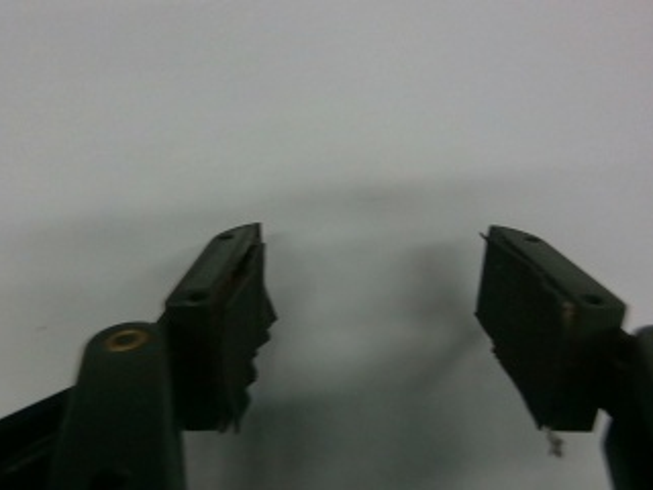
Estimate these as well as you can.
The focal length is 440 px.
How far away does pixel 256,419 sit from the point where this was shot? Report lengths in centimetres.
10.0 cm
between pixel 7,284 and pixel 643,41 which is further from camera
pixel 643,41
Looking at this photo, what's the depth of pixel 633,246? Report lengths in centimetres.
12.1 cm
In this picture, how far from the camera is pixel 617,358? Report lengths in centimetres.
6.5 cm
